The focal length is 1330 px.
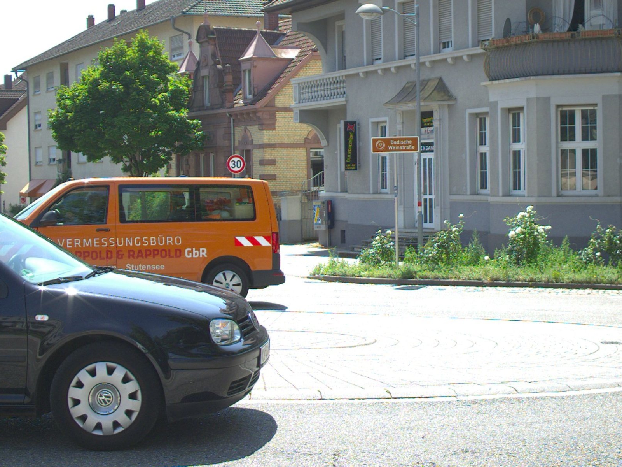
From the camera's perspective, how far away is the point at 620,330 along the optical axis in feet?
53.1

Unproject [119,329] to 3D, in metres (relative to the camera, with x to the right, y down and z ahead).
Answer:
(-1.08, 0.54, 7.53)

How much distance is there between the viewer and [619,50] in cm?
3190

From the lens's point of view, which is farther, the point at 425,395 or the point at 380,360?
the point at 380,360

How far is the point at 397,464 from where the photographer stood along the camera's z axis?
739cm

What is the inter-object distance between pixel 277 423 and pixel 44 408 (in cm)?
163

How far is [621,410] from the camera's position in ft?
30.5

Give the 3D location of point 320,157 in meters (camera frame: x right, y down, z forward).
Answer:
(0.36, -3.03, 53.65)

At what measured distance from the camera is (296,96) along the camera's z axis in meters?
53.1

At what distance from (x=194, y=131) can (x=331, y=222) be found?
11514 millimetres

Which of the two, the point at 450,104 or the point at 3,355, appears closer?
the point at 3,355

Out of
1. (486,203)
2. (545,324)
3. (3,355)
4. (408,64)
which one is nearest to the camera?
(3,355)

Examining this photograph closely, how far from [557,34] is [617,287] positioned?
1011 cm

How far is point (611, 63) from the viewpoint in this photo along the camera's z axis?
3196cm

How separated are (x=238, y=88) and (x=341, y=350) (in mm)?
42809

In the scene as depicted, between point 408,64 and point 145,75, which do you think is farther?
point 145,75

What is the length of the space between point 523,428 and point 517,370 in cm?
302

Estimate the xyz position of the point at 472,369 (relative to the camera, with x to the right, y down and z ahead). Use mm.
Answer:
(1387, 1161, 11468)

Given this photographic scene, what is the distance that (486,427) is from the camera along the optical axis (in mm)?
8467

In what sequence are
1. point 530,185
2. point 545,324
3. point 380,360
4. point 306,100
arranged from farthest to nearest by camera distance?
point 306,100
point 530,185
point 545,324
point 380,360

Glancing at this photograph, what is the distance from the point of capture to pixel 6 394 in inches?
301

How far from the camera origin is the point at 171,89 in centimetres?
5764

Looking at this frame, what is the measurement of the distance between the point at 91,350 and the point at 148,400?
517 millimetres
